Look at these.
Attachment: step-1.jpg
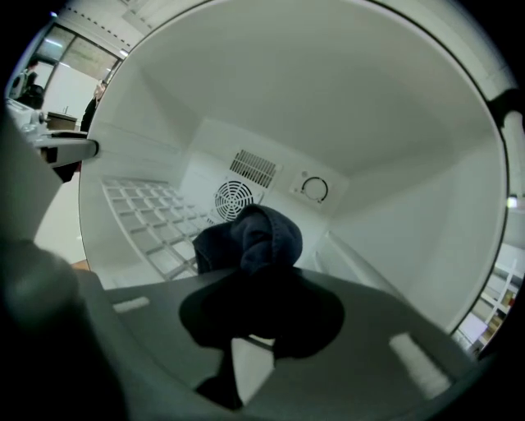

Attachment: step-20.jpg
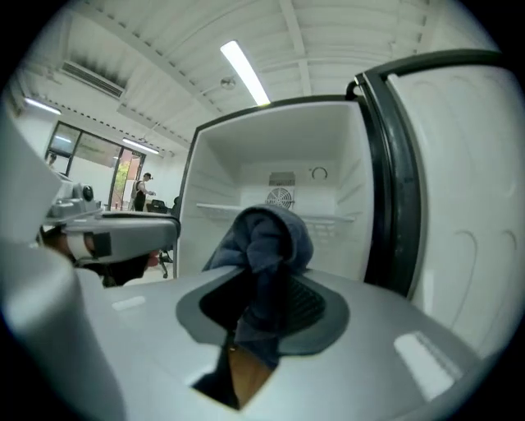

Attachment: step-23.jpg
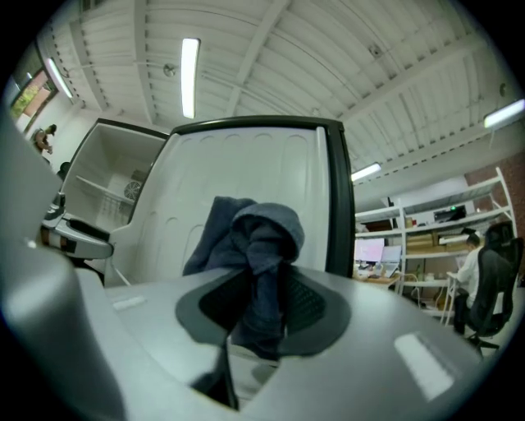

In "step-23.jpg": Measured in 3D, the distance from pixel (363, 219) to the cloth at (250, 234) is 349.1 centimeters.
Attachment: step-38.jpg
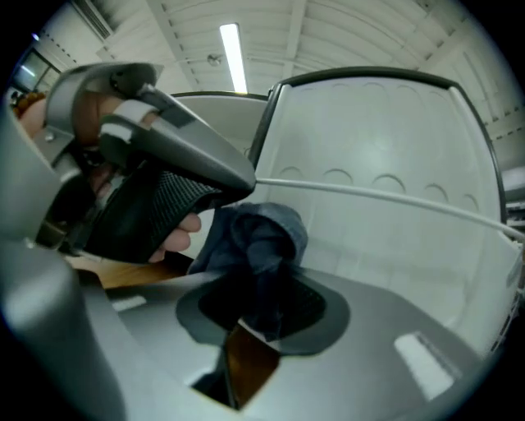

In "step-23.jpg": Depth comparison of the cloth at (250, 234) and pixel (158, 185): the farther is pixel (158, 185).
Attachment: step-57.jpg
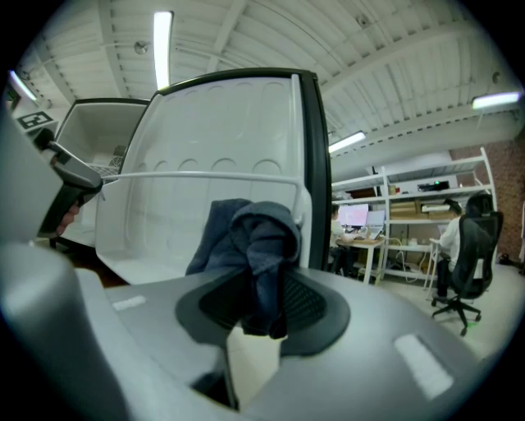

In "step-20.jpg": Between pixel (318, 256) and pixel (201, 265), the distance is 34.2 centimeters.
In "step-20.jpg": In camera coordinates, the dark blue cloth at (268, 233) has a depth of 9.8 centimeters.
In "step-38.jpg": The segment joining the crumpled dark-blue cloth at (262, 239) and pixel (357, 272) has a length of 10.9 centimeters.
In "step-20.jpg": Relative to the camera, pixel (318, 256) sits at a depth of 33.0 centimeters.
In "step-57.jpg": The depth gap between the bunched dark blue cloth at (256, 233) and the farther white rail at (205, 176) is 6.6 centimeters.
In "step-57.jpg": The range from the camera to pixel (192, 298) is 4.9 centimeters.
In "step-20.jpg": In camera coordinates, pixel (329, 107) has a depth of 17.3 centimeters.
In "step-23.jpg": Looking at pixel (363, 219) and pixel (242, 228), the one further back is pixel (363, 219).
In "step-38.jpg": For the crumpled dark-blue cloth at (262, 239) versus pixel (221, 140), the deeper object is the crumpled dark-blue cloth at (262, 239).
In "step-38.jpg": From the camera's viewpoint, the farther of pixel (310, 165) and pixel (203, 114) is pixel (203, 114).
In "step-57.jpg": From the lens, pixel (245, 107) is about 17.7 centimeters away.
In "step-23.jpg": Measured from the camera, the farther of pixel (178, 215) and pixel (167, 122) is pixel (167, 122).
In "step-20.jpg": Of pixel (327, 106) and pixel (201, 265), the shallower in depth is pixel (327, 106).
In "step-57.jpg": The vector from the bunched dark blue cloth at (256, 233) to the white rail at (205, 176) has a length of 12.1 centimeters.
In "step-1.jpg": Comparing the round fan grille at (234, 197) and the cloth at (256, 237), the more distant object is the round fan grille.
